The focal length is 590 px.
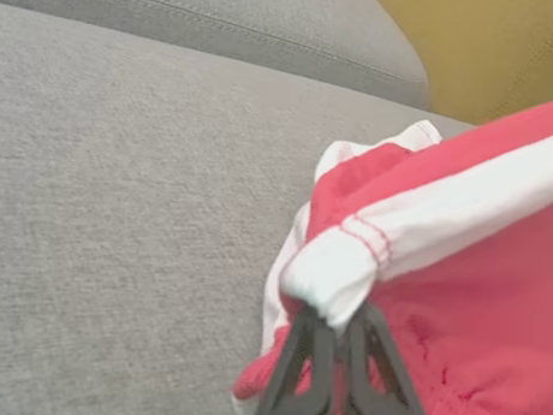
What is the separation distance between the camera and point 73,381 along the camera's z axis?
5.81 inches

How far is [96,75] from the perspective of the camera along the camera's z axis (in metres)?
0.27

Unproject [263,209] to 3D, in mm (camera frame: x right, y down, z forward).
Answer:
(-5, 1, 239)

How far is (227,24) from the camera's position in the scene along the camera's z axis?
1.726ft

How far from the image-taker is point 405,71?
67.2 centimetres

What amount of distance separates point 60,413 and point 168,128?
14.4cm

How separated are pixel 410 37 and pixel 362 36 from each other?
192 mm

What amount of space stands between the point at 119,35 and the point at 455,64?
1.753 feet

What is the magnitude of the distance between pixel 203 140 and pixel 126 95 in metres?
0.04

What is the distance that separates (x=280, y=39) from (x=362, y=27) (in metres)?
0.13

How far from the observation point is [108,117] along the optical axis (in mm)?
243

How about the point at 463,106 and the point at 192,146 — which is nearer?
the point at 192,146

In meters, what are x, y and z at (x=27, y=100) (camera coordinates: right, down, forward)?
(-0.090, -0.038, 0.229)

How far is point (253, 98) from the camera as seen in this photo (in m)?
0.32

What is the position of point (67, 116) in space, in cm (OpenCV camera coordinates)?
(-7.7, -3.4, 23.3)

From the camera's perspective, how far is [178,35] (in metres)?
0.51

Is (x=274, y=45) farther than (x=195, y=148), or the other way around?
(x=274, y=45)

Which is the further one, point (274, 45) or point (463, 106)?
point (463, 106)

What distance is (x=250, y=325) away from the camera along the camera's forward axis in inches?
7.40

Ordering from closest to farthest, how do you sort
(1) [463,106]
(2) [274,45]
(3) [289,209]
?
(3) [289,209]
(2) [274,45]
(1) [463,106]

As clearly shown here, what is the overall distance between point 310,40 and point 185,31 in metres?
0.13

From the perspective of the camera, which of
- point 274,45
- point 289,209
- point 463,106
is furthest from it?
point 463,106

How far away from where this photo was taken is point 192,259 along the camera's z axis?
0.652ft
